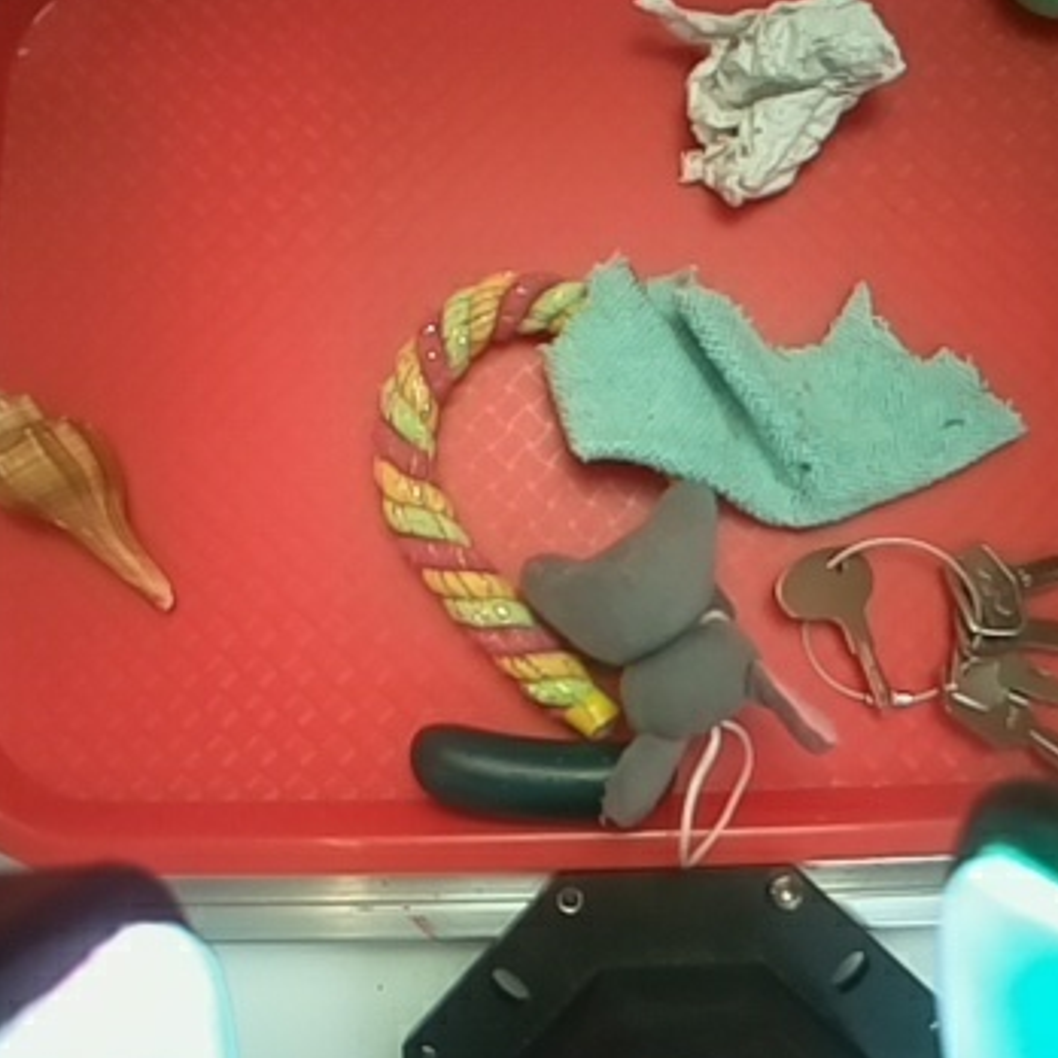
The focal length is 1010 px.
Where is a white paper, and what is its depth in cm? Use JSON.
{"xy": [795, 62], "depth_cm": 27.6}
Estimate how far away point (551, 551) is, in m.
0.291
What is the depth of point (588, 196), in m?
0.303
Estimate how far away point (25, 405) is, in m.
0.278
